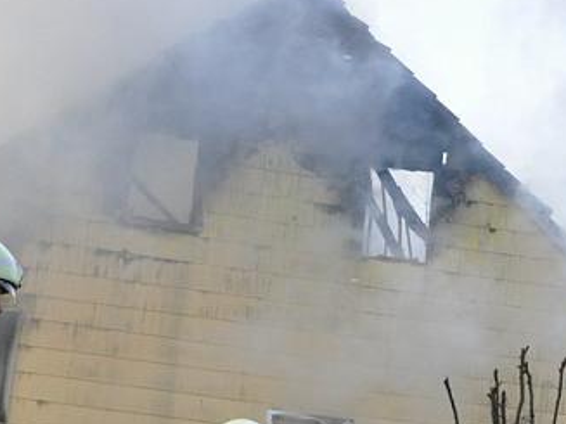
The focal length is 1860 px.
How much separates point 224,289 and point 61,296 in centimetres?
181

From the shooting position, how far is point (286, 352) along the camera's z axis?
68.5 feet

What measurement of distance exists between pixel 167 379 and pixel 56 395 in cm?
122

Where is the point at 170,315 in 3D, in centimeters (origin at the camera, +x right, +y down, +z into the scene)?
(-126, 117, 2094)

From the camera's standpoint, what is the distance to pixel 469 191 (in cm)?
2180

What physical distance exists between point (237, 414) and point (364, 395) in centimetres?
143

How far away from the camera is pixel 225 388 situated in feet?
68.2

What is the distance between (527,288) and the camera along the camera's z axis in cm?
2144

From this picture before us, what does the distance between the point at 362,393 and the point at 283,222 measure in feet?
7.06

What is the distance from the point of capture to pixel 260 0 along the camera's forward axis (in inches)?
833

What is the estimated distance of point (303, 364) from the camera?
68.5ft

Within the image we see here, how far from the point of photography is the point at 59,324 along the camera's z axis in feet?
68.2

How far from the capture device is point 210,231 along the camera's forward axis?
21.2m

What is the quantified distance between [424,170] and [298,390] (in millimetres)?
3056

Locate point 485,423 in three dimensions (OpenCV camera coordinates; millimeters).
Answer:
(2297, 2397, 20998)

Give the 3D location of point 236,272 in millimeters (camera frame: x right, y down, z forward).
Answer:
(-526, 684, 21050)

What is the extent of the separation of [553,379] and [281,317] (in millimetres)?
3202

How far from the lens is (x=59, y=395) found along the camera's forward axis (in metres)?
20.6
